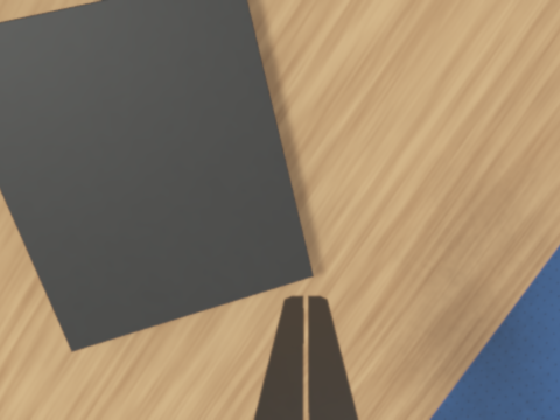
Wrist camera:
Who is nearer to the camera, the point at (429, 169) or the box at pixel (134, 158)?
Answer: The box at pixel (134, 158)
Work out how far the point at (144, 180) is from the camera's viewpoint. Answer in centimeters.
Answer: 31.6 centimeters
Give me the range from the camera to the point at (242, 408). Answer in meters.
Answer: 0.408 meters
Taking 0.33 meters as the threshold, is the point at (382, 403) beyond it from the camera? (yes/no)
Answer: Yes
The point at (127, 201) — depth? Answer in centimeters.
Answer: 31.8 centimeters
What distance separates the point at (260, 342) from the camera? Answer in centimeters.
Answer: 39.5 centimeters
